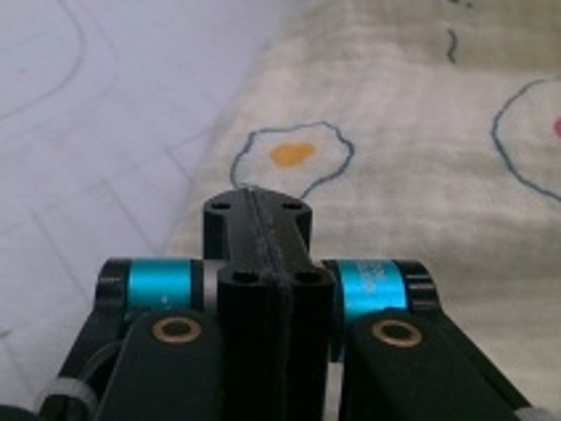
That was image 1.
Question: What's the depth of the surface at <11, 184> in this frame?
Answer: Around 0.138 m.

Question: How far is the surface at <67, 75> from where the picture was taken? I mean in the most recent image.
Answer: Around 0.161 m.

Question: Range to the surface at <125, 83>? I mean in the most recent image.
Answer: Around 0.164 m.

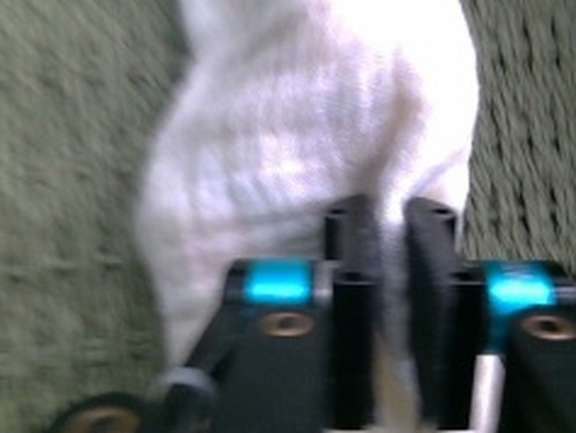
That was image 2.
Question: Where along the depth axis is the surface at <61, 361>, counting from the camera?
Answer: Around 0.128 m.

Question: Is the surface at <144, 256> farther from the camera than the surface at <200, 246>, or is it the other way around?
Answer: The surface at <144, 256>.

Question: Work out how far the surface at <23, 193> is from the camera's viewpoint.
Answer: Around 0.131 m.

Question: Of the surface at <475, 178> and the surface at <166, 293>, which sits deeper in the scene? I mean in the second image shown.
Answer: The surface at <475, 178>.

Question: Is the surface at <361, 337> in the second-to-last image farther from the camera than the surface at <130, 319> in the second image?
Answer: No.

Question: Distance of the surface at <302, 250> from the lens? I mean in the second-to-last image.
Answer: Around 0.087 m.

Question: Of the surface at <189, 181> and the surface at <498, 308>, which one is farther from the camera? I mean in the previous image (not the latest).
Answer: The surface at <189, 181>.

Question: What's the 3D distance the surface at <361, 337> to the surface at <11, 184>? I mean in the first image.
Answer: Around 0.104 m.

